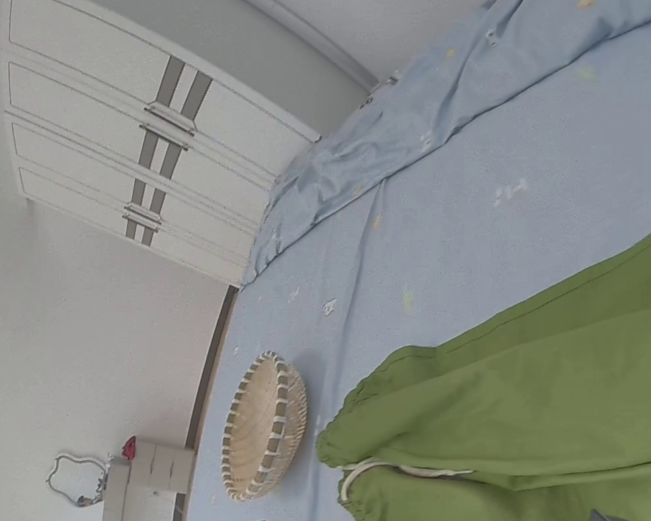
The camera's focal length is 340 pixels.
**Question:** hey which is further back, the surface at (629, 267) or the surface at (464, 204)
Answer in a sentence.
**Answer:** The farther one is the surface at (464, 204).

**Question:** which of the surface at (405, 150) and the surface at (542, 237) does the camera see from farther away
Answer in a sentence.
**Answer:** The surface at (405, 150) is the more distant one.

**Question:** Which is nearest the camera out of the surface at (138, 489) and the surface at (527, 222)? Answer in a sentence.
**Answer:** The surface at (527, 222) is the nearer one.

